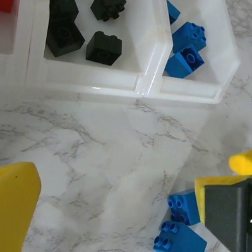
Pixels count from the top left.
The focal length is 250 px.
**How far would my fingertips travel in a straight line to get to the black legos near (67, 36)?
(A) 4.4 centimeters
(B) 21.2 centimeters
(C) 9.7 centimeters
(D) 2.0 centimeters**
B

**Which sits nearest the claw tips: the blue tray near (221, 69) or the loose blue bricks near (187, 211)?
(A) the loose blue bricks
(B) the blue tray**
A

